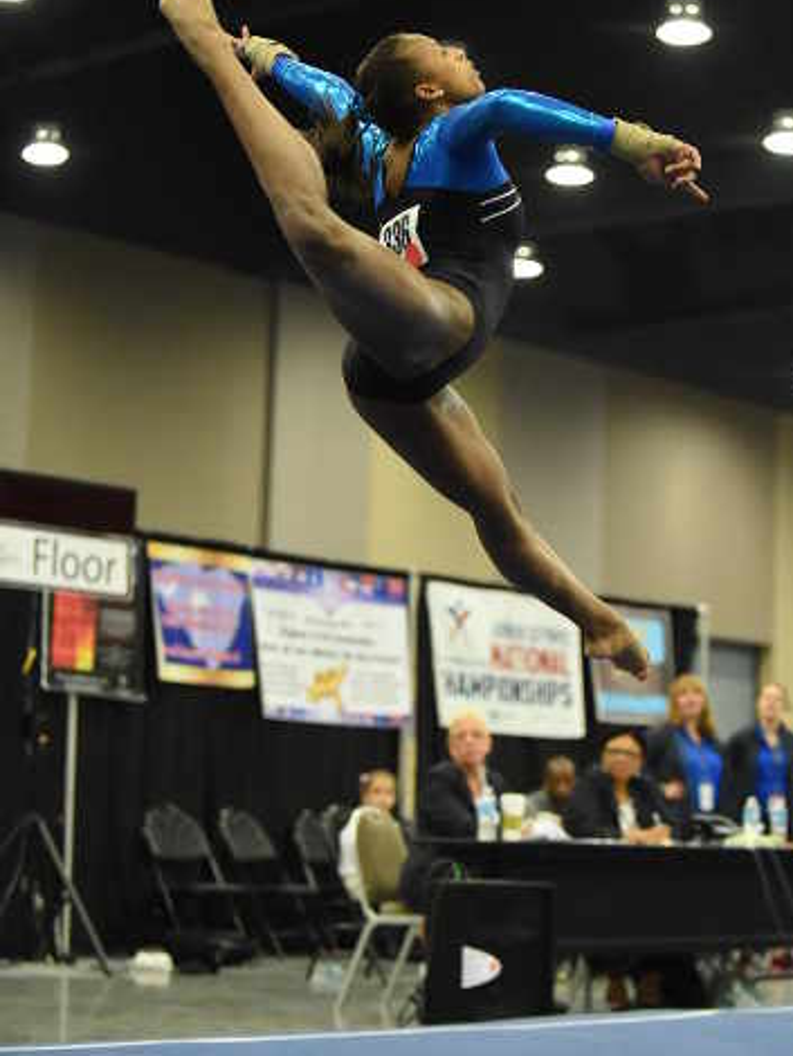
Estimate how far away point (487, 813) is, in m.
11.90
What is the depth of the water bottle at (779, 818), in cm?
1376.4
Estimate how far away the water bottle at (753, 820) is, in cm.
1332.0
